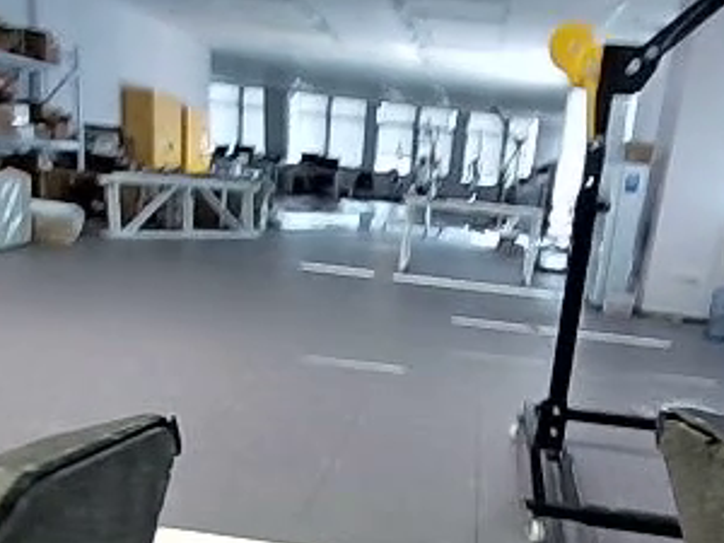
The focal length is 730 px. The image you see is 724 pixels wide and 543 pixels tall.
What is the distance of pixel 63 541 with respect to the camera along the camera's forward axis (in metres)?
0.072

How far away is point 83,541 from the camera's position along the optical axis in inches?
2.97

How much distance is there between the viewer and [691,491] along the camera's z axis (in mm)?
86

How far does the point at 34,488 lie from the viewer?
0.224ft

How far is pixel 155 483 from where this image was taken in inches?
3.75
